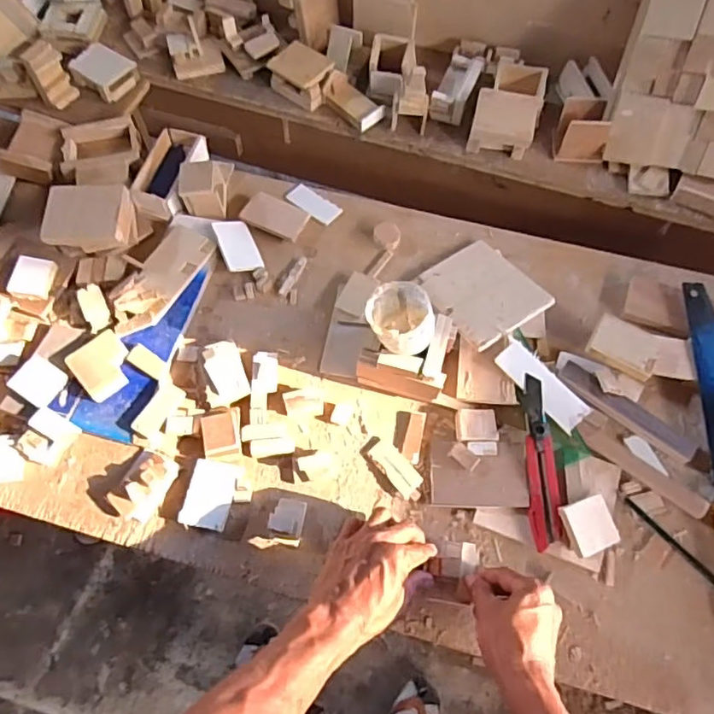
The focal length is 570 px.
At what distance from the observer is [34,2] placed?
879 mm

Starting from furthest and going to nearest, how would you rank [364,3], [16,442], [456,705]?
[456,705], [364,3], [16,442]

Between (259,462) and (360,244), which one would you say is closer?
(259,462)

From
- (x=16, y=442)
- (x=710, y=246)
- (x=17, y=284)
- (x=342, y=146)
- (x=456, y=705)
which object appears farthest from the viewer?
(x=456, y=705)

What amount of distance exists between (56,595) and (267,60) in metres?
1.214

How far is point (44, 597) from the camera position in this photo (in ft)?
4.244

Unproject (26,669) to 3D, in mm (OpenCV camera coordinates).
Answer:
(-713, 673, 1226)

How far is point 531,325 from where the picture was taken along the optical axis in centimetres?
72.0

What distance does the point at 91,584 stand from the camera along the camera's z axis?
1.303m

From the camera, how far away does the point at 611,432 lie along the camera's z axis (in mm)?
669

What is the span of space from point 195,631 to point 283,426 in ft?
2.814

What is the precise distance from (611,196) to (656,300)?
0.166 meters

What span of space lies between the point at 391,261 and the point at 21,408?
0.484m

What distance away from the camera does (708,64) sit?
2.257 ft

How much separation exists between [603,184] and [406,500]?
515 millimetres

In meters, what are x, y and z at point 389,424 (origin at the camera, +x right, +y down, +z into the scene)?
(0.038, 0.079, 0.673)

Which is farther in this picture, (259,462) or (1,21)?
(1,21)

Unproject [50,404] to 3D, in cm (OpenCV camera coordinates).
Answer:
(-35.2, 5.5, 65.4)

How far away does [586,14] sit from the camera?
774mm

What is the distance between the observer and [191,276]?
2.401ft

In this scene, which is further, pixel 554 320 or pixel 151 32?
pixel 151 32

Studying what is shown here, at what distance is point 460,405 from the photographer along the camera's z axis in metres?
0.665

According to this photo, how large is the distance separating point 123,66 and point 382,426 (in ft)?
2.210
